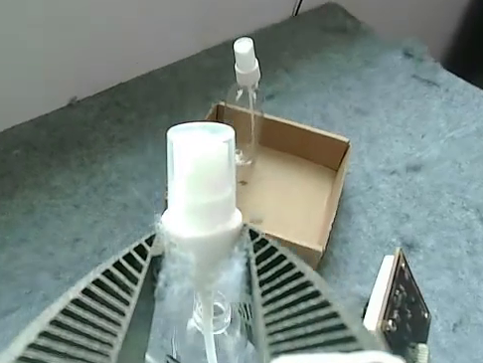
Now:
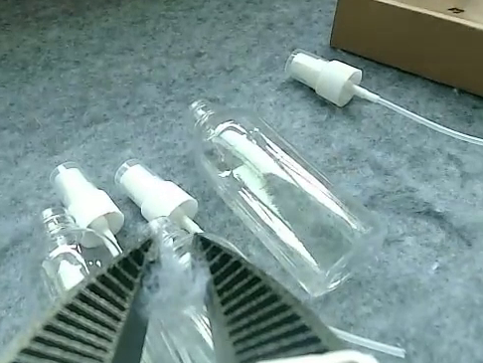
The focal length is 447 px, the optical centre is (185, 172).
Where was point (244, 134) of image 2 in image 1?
hidden
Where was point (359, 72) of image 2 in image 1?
hidden
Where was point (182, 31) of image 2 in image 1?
[63, 218]
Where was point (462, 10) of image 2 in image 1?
[246, 182]
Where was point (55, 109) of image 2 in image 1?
out of view
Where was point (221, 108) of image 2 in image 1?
hidden
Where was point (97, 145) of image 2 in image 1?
[11, 332]
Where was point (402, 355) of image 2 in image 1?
out of view
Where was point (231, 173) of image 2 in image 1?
hidden
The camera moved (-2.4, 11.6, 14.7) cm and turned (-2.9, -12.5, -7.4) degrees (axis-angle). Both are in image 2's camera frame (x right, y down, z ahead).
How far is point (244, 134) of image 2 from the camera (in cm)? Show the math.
In image 1: hidden, so can't triangulate
Depth by eye ~ 22.3 cm
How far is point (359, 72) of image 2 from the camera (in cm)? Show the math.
In image 1: hidden, so can't triangulate
Depth by eye ~ 25.7 cm
